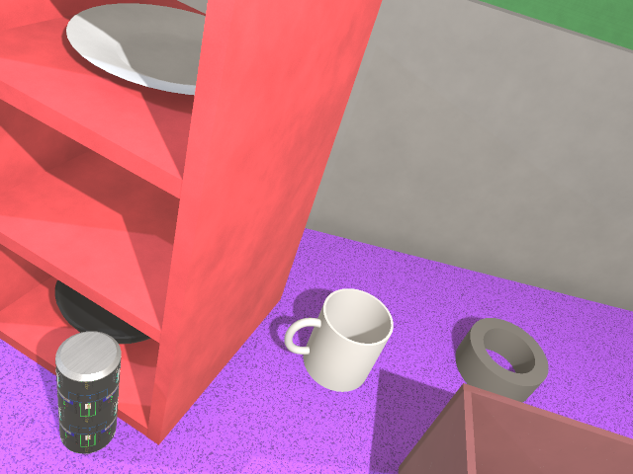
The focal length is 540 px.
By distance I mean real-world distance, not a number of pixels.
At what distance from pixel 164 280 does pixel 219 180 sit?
17.0cm

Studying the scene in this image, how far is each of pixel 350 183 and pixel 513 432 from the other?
1.509 ft

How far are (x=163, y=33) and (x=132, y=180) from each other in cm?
16.6

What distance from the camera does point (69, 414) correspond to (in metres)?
0.484

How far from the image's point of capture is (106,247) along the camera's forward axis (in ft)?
1.665

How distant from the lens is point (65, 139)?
0.567m

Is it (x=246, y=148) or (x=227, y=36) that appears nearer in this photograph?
(x=227, y=36)

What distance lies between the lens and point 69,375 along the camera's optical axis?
448 millimetres

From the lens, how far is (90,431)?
0.503 meters

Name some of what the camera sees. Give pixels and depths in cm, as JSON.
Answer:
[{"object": "can", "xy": [88, 390], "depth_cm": 46.0}, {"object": "mug", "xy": [336, 352], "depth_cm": 62.7}, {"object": "plate", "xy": [141, 43], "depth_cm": 47.9}]

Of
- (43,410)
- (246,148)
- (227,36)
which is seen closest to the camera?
(227,36)

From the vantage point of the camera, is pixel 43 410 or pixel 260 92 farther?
pixel 43 410

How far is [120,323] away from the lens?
63.4 centimetres

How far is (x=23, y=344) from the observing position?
585 mm

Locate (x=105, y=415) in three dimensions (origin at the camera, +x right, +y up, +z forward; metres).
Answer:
(-0.197, -0.167, 0.499)

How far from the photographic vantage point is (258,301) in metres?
0.645

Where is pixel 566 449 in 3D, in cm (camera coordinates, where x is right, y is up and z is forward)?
(24.7, -21.1, 52.9)

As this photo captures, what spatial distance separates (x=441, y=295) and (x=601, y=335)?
28.8 centimetres
